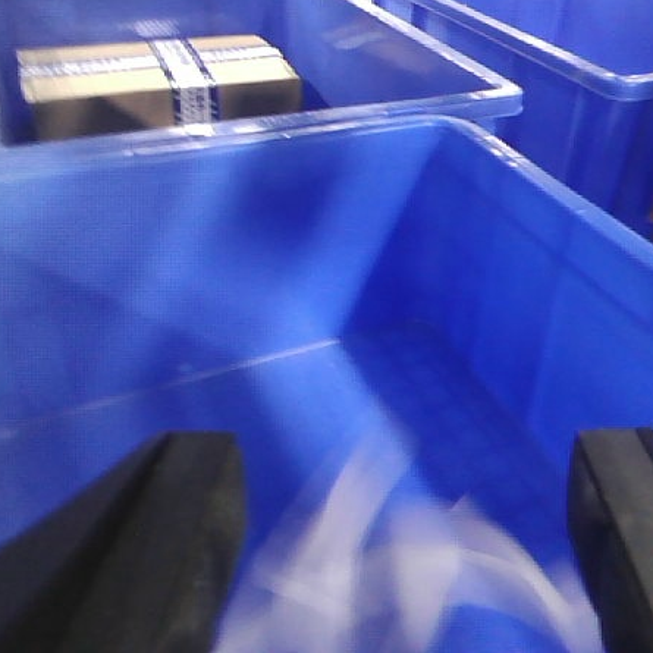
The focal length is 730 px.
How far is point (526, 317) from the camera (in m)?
0.44
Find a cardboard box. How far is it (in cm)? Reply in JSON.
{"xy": [97, 88], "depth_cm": 66.7}
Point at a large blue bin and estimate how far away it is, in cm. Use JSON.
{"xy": [596, 44], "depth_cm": 98.7}
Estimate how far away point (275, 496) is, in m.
0.40
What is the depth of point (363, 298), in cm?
52.0
